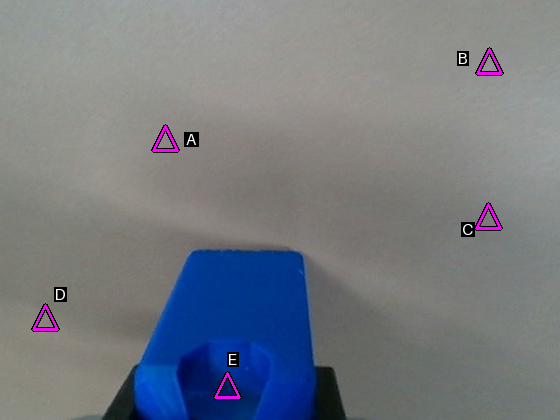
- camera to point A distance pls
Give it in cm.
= 19.3
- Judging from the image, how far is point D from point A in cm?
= 9.4
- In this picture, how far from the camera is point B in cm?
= 18.5
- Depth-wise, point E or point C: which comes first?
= point E
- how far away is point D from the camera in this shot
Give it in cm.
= 21.3
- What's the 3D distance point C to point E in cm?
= 12.4
